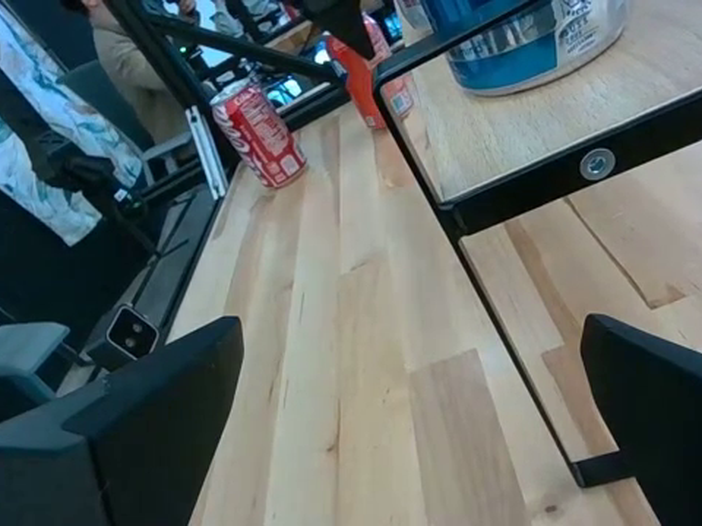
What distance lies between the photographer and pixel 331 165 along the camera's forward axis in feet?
1.898

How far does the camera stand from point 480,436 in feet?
0.763

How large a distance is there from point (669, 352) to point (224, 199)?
669mm

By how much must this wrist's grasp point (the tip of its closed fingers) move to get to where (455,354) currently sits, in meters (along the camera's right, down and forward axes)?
(0.045, 0.035, 0.169)

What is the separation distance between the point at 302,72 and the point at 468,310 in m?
0.564

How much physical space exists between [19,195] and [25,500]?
2898 millimetres

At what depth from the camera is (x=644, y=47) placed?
11.8 centimetres

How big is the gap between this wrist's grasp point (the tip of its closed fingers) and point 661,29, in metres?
0.106

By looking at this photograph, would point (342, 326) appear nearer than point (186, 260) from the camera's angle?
Yes

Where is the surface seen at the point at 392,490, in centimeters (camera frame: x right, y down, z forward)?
(2.1, 11.4, 23.6)

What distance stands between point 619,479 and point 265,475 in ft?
0.631

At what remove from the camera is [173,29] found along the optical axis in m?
0.722

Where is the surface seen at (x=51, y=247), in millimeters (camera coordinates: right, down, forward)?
(-1418, -73, 2325)

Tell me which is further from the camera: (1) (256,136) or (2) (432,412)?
(1) (256,136)

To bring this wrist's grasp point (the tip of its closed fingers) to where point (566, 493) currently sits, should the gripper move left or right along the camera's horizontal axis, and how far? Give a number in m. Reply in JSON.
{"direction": "right", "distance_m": 0.074}

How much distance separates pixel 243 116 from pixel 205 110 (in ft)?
0.836

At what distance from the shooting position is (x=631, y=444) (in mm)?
87

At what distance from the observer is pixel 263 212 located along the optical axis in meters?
0.581

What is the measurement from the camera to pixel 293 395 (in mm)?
323

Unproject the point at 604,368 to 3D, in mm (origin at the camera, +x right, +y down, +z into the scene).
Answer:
(52, 22, 94)

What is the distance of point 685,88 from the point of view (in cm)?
10.0

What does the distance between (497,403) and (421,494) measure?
0.193 feet

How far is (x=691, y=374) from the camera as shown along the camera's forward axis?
71 mm

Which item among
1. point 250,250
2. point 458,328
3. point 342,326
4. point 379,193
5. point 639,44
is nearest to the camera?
point 639,44

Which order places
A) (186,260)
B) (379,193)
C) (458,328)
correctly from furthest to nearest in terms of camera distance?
(186,260), (379,193), (458,328)

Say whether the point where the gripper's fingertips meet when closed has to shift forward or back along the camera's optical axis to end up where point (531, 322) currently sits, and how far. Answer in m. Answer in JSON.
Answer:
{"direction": "forward", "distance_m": 0.156}

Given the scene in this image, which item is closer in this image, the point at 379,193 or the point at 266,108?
the point at 379,193
